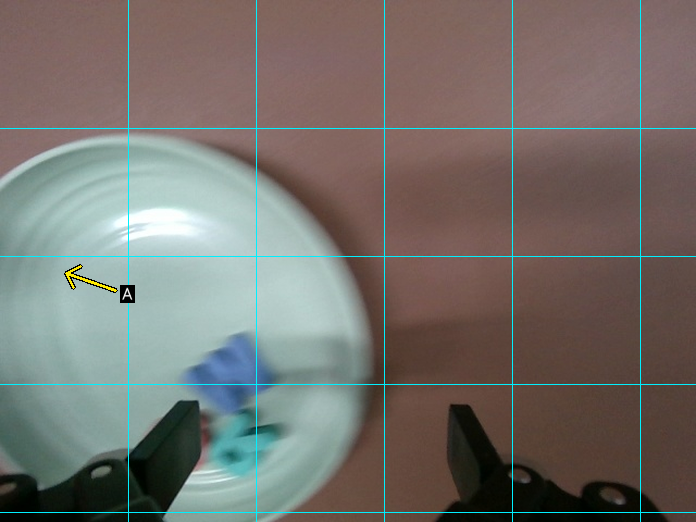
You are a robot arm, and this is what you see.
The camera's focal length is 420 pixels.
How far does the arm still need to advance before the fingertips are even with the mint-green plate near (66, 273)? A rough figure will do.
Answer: 0.05 m
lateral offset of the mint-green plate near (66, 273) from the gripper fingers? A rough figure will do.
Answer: 0.13 m to the left
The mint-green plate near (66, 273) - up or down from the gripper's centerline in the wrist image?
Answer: up
